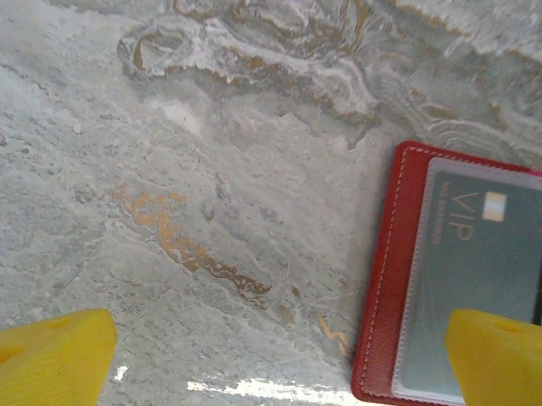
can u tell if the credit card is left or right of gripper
right

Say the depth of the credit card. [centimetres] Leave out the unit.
13.0

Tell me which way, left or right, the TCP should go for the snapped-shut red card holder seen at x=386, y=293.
right

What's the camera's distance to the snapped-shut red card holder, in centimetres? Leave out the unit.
13.0

